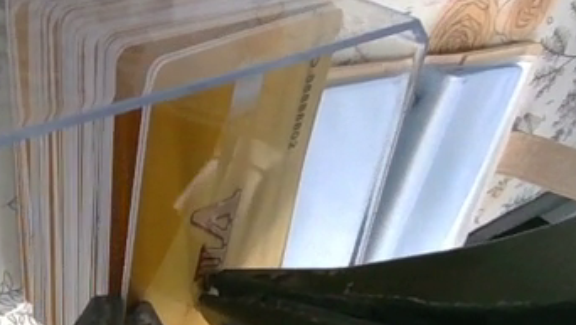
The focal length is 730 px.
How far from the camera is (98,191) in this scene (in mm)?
138

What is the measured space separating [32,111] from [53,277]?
0.139 ft

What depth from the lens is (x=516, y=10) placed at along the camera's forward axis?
0.975 feet

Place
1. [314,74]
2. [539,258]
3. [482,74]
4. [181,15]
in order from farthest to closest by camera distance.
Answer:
[482,74] → [314,74] → [181,15] → [539,258]

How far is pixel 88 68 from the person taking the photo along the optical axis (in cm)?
12.9

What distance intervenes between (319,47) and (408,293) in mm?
56

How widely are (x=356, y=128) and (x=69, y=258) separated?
0.120m

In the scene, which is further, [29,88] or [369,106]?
[369,106]

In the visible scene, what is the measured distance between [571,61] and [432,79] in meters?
0.115

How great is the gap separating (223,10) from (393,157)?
14.8 centimetres

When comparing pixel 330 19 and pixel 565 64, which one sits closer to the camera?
pixel 330 19

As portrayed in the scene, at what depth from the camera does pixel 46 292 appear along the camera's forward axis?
6.79 inches

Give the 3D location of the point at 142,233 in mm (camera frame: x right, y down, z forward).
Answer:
(-28, 14, 139)

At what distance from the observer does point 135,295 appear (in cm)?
14.5

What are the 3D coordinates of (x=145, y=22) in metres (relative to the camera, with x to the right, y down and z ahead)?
(-0.026, -0.026, 0.132)

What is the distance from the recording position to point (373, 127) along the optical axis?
0.256 meters

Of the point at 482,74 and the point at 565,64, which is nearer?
the point at 482,74

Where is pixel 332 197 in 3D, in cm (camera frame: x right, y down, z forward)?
(1.4, 1.3, 26.0)

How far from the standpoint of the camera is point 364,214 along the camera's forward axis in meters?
0.282

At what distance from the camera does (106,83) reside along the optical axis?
0.126 meters

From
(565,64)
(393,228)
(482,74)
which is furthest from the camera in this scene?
(565,64)

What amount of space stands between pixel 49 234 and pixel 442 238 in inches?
8.32

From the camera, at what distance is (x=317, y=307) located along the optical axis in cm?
13.3
